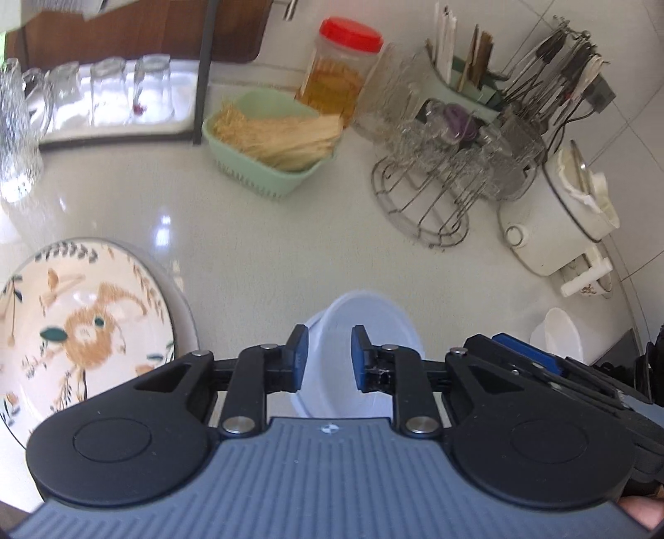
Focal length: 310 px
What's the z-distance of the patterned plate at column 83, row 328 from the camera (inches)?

Approx. 7.2 in

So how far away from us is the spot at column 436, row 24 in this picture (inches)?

Approx. 13.2 in

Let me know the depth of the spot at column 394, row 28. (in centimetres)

Approx. 38.7 cm

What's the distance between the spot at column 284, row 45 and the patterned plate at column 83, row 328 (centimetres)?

Approx. 46.2 cm

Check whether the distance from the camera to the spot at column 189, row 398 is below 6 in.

Yes

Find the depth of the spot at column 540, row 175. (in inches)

Approx. 15.9 in

